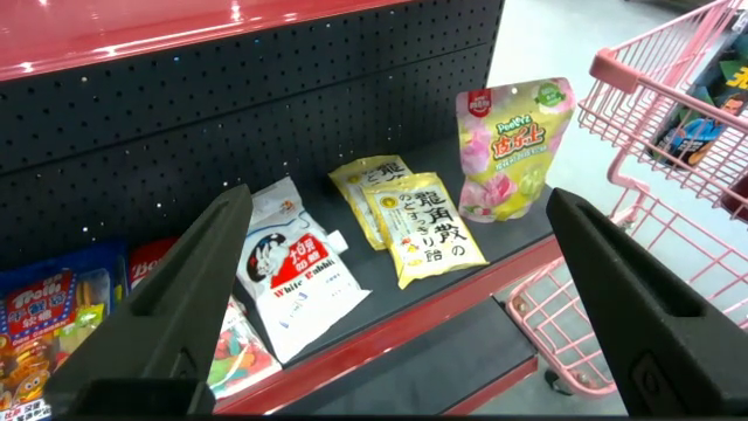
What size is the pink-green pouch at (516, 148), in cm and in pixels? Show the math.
Real size ≈ 20.0 cm
Edges: (515, 83), (518, 217)
Size in pixels = √((518 - 515)² + (217 - 83)²) = 134 px
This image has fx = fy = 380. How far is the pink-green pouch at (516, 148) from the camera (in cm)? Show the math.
Depth = focal length · real size / size in pixels = 380 · 20.0 / 134 = 56.7 cm
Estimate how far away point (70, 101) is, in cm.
42.5
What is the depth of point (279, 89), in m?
0.53
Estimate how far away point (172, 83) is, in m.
0.46
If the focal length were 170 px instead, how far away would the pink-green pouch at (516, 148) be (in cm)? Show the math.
Depth = focal length · real size / size in pixels = 170 · 20.0 / 134 = 25.4 cm
